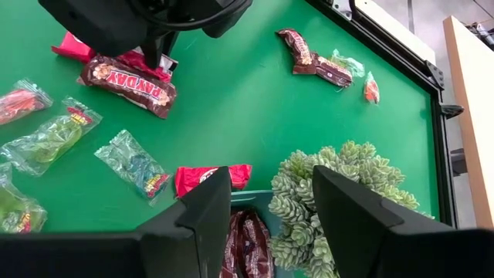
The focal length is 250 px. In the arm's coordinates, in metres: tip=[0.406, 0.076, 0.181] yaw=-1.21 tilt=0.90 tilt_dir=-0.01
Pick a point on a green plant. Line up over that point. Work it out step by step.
Green plant: pixel (299, 246)
Spot straight below the gripper: (183, 225)
Error right in the image ~ 0.080 m
Error up in the image ~ -0.021 m
Image right, in the arm's axes = (cos(yaw), sin(yaw)) = (cos(-1.21), sin(-1.21)) = (0.353, -0.936)
Image up, in the arm's axes = (-sin(yaw), cos(yaw)) = (0.936, 0.353)
Move = error right * image right + error up * image up = 0.080 * (0.353, -0.936) + (-0.021) * (0.936, 0.353) = (0.009, -0.082) m
New position = tip + move = (0.406, 0.076) + (0.009, -0.082) = (0.415, -0.006) m
Distance to move = sqrt(0.009**2 + (-0.082)**2) = 0.082 m
Already lined up (within 0.02 m)? 0.082 >= 0.02, so no
